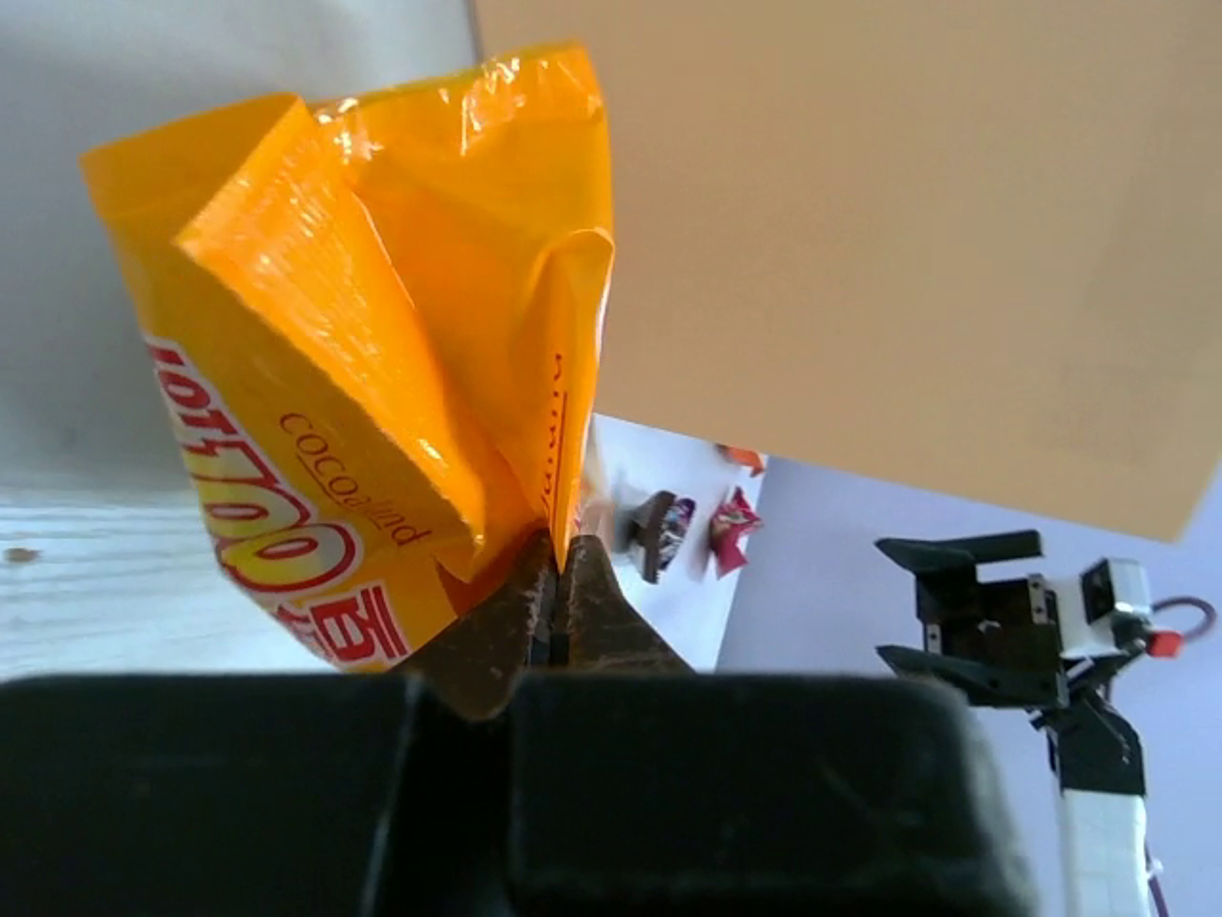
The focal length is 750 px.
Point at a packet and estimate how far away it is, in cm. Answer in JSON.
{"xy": [440, 419], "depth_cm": 12.3}
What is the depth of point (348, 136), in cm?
11.7
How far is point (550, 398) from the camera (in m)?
0.12
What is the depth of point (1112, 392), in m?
0.24
